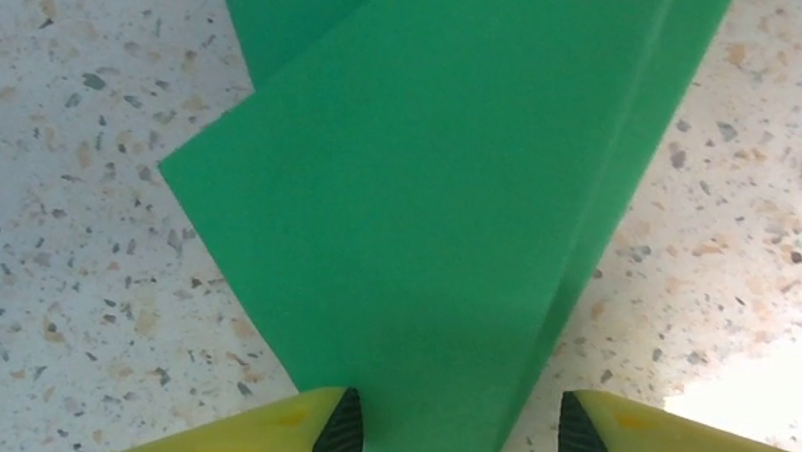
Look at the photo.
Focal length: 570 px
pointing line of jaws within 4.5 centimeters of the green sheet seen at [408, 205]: Yes
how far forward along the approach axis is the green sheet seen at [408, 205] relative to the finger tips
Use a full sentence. Counting only the direction the gripper points, the green sheet seen at [408, 205] is ahead of the jaw tips by 2.5 centimeters.
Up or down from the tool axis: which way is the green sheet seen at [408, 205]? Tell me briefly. It's up.
